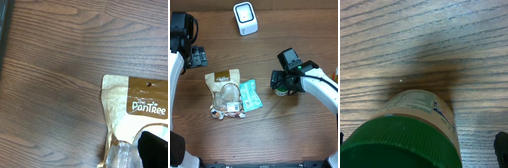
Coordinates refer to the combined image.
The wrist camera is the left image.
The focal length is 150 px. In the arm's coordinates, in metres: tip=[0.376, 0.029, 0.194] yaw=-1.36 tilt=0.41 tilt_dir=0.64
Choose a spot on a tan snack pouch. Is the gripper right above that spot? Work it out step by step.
Tan snack pouch: at (149, 107)
Where the gripper would land: (84, 93)
Offset right in the picture: about 0.108 m
Offset up in the picture: about -0.016 m
Picture right, in the arm's axes = (cos(yaw), sin(yaw)) = (cos(-1.36), sin(-1.36)) = (0.209, -0.978)
Picture up, in the arm's axes = (-sin(yaw), cos(yaw)) = (0.978, 0.209)
Move = offset right * picture right + offset up * picture up = 0.108 * (0.209, -0.978) + (-0.016) * (0.978, 0.209) = (0.007, -0.109) m
Target = tip + move = (0.376, 0.029) + (0.007, -0.109) = (0.383, -0.080) m
Length of the move = sqrt(0.007^2 + (-0.109)^2) = 0.109 m
Lined up (within 0.02 m)? 0.109 >= 0.02, so no
